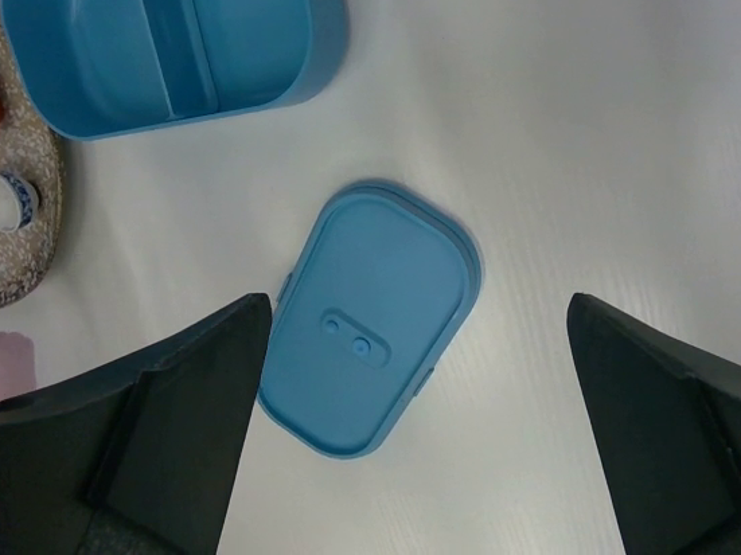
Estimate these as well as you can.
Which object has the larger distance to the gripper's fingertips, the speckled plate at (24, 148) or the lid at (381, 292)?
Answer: The speckled plate
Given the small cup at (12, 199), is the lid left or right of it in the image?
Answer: Right
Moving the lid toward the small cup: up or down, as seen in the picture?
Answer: Up
